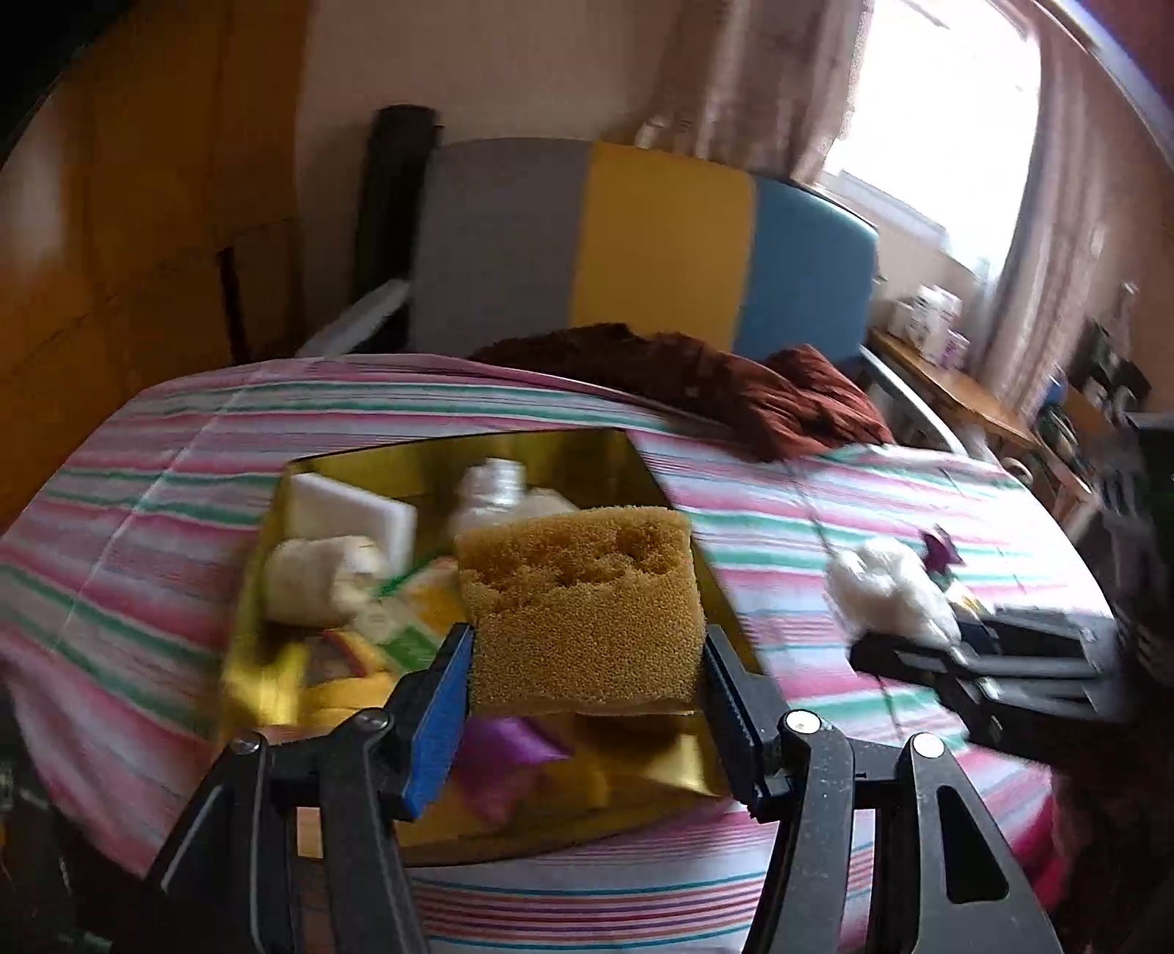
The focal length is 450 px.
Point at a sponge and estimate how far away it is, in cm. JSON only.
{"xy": [585, 607], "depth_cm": 11.6}
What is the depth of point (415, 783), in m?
0.066
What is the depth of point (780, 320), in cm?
92.3
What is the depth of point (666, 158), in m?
0.760
